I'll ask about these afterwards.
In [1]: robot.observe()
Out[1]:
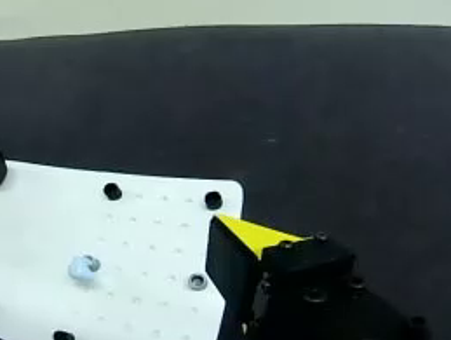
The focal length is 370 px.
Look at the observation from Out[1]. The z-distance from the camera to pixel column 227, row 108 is 32 cm.
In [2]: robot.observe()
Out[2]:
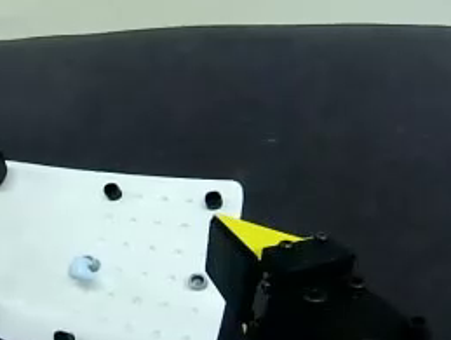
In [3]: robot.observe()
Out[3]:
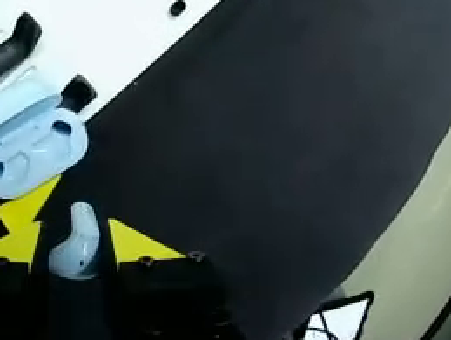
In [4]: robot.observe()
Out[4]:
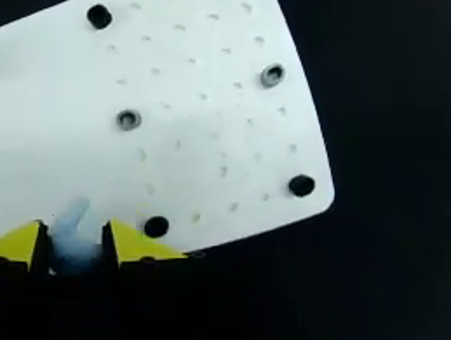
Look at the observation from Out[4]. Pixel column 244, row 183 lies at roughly 20 cm from the camera.
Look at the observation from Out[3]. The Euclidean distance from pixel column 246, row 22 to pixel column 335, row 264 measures 27 cm.
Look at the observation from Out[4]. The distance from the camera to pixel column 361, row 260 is 22 cm.
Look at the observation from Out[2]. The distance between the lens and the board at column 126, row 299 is 24 cm.
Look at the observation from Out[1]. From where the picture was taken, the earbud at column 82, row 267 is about 23 cm away.
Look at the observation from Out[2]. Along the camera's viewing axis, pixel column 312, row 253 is 8 cm out.
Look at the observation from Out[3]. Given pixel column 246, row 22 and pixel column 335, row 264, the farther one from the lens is pixel column 335, row 264.
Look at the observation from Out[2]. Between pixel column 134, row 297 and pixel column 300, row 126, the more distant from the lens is pixel column 300, row 126.
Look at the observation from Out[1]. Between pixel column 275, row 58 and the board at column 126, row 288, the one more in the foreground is the board at column 126, row 288.
